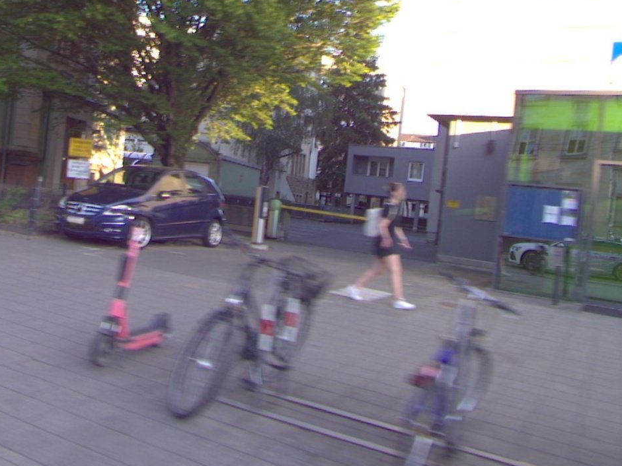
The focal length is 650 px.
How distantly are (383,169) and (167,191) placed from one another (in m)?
46.4

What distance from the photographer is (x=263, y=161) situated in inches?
1926

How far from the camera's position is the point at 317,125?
5105 cm

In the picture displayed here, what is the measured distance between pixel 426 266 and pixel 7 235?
10.4m

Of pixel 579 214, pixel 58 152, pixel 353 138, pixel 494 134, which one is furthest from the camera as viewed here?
pixel 353 138

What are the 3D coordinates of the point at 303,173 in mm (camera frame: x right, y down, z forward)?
(-874, -5539, 62813)

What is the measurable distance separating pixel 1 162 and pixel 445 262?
48.4 ft

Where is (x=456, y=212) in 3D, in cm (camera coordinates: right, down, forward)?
(388, -58, 1875)

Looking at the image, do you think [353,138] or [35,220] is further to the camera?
[353,138]

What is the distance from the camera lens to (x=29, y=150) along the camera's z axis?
21.2 m

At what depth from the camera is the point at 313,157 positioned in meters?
64.7

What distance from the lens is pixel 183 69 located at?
50.7 ft

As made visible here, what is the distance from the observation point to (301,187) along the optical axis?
62.3 m

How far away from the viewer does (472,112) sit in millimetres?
18255

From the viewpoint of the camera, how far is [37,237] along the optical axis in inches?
469

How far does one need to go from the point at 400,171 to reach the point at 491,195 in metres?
34.8

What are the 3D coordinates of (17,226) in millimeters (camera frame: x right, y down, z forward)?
(-5920, -118, 12459)

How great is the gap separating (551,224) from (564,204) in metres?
0.42

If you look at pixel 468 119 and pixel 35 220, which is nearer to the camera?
pixel 35 220

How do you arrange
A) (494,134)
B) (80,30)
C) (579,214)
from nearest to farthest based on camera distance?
(579,214), (80,30), (494,134)

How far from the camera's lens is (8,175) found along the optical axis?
21106 millimetres

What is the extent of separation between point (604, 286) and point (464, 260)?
383cm

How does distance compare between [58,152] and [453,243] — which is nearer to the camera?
[453,243]
